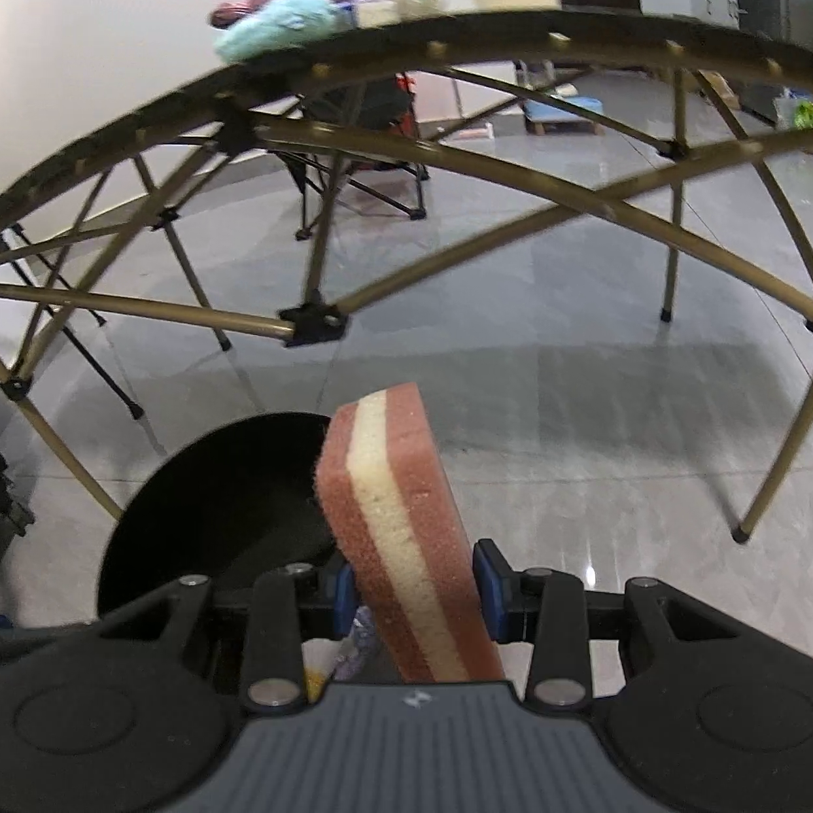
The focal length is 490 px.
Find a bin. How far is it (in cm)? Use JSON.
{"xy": [208, 505], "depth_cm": 35.8}
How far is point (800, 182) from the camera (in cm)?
115.0
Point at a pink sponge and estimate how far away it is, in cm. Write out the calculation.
Pixel: (401, 519)
Endpoints: (351, 565), (463, 527)
Size in the image = √((463 − 351)² + (565 − 527)²) = 118 px
Actual size ≈ 2.9 cm
Distance from the camera = focal length × actual size ÷ size in the image = 490 × 2.9 ÷ 118 = 12.0 cm
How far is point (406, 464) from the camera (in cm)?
10.8
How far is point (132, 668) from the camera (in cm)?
5.6
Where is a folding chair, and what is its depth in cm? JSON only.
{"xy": [391, 106], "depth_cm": 108.7}
